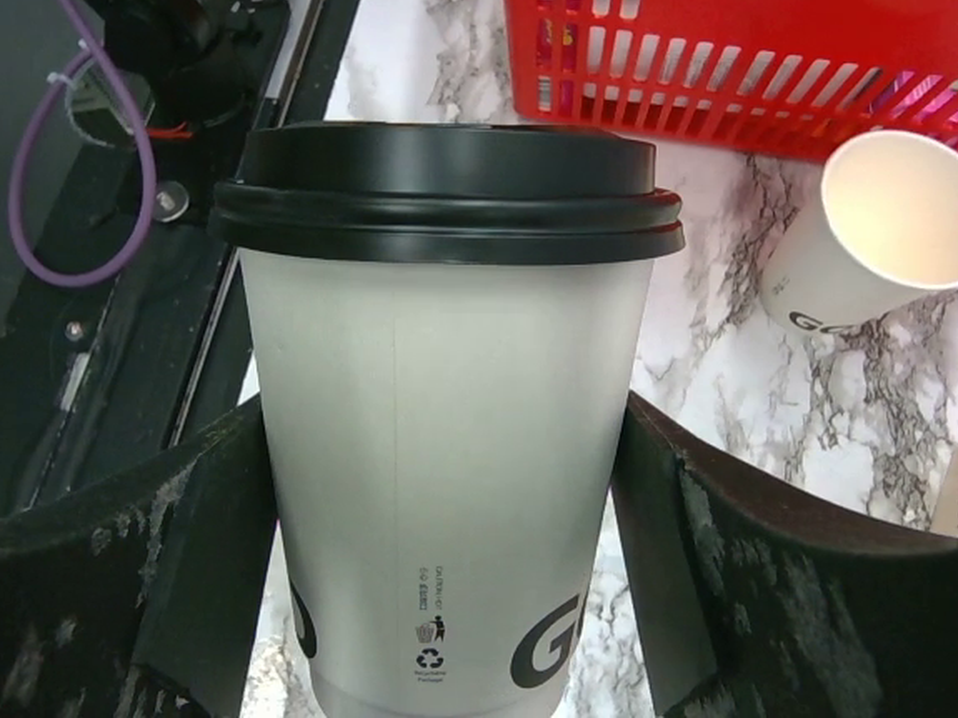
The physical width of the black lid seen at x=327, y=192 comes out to 1.9 cm.
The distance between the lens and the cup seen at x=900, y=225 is 36.4 cm.
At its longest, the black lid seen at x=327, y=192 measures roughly 7.5 cm.
